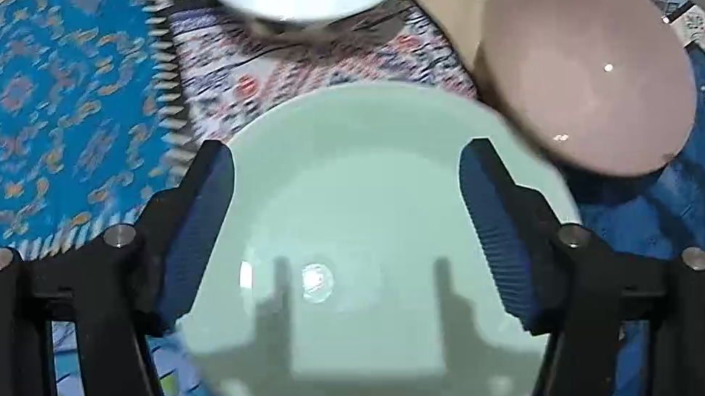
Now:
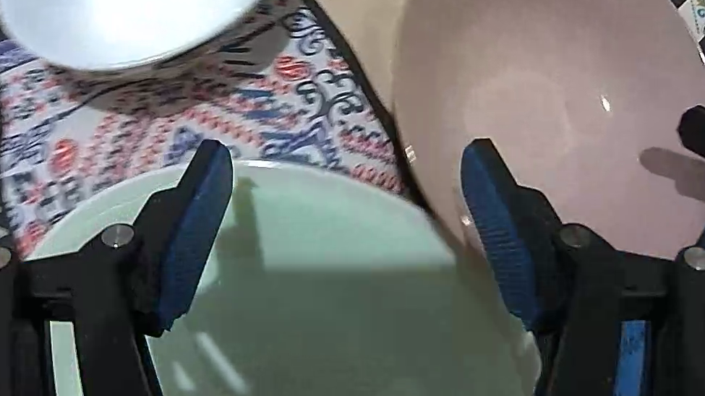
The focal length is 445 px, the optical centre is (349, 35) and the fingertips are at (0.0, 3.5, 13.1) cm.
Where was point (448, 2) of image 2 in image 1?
out of view
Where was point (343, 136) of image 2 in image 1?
[444, 81]
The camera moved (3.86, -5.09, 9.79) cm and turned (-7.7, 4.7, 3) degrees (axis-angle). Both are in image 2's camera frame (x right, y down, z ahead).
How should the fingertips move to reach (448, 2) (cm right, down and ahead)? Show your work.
Match in image 1: out of view, so can't triangulate
Depth by eye: about 17.3 cm
Right of the camera = (x - centre x) * depth / focal length = (448 - 349) * 17.3 / 445 = 3.8 cm
Down from the camera = (y - centre y) * depth / focal length = (2 - 35) * 17.3 / 445 = -1.3 cm
Offset = (right, down, depth) - fingertips = (3.8, -1.3, 17.3) - (0.0, 3.5, 13.1) = (3.8, -4.8, 4.2) cm
Would closing now pinch that exact spot? no
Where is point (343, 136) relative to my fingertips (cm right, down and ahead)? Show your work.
Match in image 1: (444, 81)
Lens distortion: small
Corrected for the turn = (444, 81) rotated by (7.7, -4.7, -3) degrees = (407, 17)
Disparity in y = 17 - 136 = -119 px
Pixels from centre = 17 - 35 = -18 px
Depth = (focal length * move down - pixels from centre * move ahead) / disparity = (445 * (-5.09) - (-18) * 9.79) / (-119) = (-2265.05 - (-176.22)) / (-119) = -2088.83 / (-119) = 17.6 cm
Right of the camera = (x - centre x) * depth / focal length = (343 - 349) * 17.6 / 445 = -0.2 cm
Down from the camera = (y - centre y) * depth / focal length = (136 - 35) * 17.6 / 445 = 4.0 cm
Offset = (right, down, depth) - fingertips = (-0.2, 4.0, 17.6) - (0.0, 3.5, 13.1) = (-0.2, 0.5, 4.5) cm
Would closing now pinch that exact spot? no
